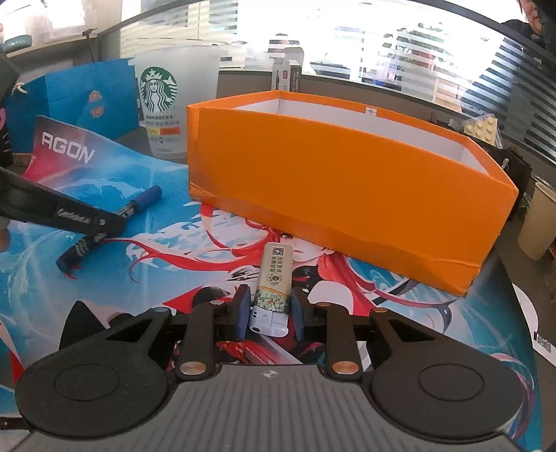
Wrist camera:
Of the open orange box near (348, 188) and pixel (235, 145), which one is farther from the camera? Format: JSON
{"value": "pixel (235, 145)"}

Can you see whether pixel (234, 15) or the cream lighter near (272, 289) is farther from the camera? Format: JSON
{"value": "pixel (234, 15)"}

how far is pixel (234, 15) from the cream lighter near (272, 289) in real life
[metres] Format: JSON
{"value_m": 1.221}

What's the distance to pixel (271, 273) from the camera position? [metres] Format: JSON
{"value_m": 0.152}

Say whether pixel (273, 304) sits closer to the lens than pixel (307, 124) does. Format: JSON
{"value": true}

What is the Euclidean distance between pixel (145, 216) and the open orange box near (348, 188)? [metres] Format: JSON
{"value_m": 0.196}

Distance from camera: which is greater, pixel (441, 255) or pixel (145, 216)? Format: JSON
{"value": "pixel (145, 216)"}

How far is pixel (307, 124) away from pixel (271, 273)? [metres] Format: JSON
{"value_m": 0.102}

